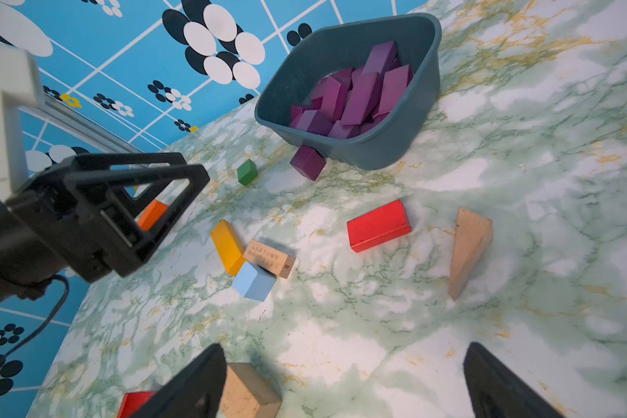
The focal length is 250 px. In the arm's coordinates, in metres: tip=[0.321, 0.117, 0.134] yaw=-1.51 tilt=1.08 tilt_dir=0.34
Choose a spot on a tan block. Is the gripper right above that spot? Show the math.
Tan block: at (251, 403)
Spot straight below the gripper: (414, 369)
Error right in the picture ≈ -0.134 m
Error up in the picture ≈ -0.023 m
Picture right, in the arm's axes = (cos(yaw), sin(yaw)) = (cos(-1.51), sin(-1.51)) = (0.061, -0.998)
Picture up, in the arm's axes = (-sin(yaw), cos(yaw)) = (0.998, 0.061)
Move = error right × picture right + error up × picture up = -0.134 × (0.061, -0.998) + (-0.023) × (0.998, 0.061) = (-0.031, 0.132) m
Goal = tip + move = (0.321, 0.117) + (-0.031, 0.132) = (0.290, 0.249) m
Distance to move = √((-0.031)² + 0.132²) = 0.136 m
Lined up (within 0.02 m)? 0.136 ≥ 0.02, so no
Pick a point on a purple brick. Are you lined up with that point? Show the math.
Purple brick: at (364, 98)
Spot straight below the gripper: (414, 369)
Error right in the picture ≈ -0.003 m
Error up in the picture ≈ 0.237 m
Picture right, in the arm's axes = (cos(yaw), sin(yaw)) = (cos(-1.51), sin(-1.51)) = (0.061, -0.998)
Picture up, in the arm's axes = (-sin(yaw), cos(yaw)) = (0.998, 0.061)
Move = error right × picture right + error up × picture up = -0.003 × (0.061, -0.998) + 0.237 × (0.998, 0.061) = (0.236, 0.017) m
Goal = tip + move = (0.321, 0.117) + (0.236, 0.017) = (0.557, 0.134) m
Distance to move = √(0.236² + 0.017²) = 0.237 m
Lined up (within 0.02 m)? 0.237 ≥ 0.02, so no
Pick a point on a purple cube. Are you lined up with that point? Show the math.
Purple cube: at (308, 162)
Spot straight below the gripper: (414, 369)
Error right in the picture ≈ -0.091 m
Error up in the picture ≈ 0.212 m
Picture right, in the arm's axes = (cos(yaw), sin(yaw)) = (cos(-1.51), sin(-1.51)) = (0.061, -0.998)
Picture up, in the arm's axes = (-sin(yaw), cos(yaw)) = (0.998, 0.061)
Move = error right × picture right + error up × picture up = -0.091 × (0.061, -0.998) + 0.212 × (0.998, 0.061) = (0.206, 0.104) m
Goal = tip + move = (0.321, 0.117) + (0.206, 0.104) = (0.527, 0.221) m
Distance to move = √(0.206² + 0.104²) = 0.231 m
Lined up (within 0.02 m)? 0.231 ≥ 0.02, so no
